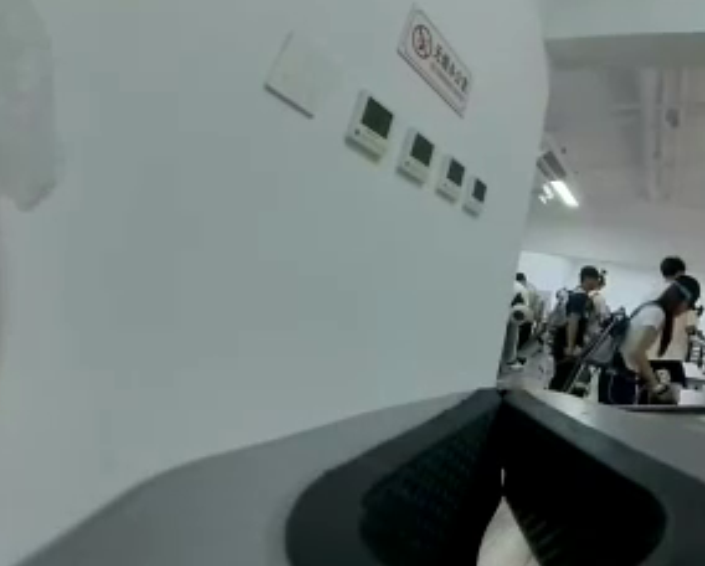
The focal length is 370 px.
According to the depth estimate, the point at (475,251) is 36.6 inches from the camera.
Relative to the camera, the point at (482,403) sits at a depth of 3.9 inches.
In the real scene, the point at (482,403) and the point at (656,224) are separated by 189.3 inches, point to point.
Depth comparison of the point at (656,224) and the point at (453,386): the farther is the point at (656,224).
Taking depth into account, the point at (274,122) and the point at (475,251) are 24.7 inches apart.
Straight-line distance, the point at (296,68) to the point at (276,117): 2.9 inches.
